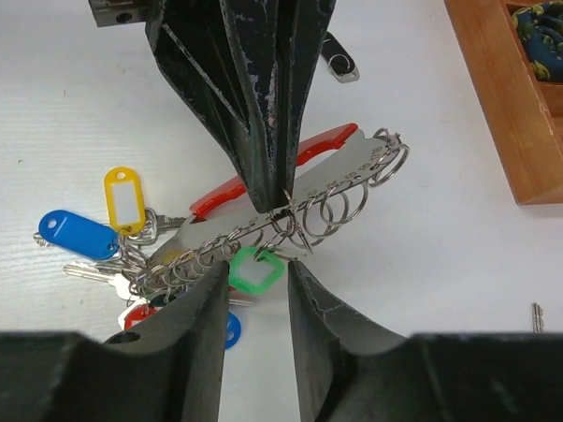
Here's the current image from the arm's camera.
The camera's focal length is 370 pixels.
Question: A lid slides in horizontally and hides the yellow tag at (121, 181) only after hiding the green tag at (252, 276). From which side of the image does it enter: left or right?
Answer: Right

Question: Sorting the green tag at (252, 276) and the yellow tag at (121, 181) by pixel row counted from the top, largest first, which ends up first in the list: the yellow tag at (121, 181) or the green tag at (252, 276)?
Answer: The green tag

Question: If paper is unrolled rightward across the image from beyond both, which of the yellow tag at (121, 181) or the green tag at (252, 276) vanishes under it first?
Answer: The yellow tag

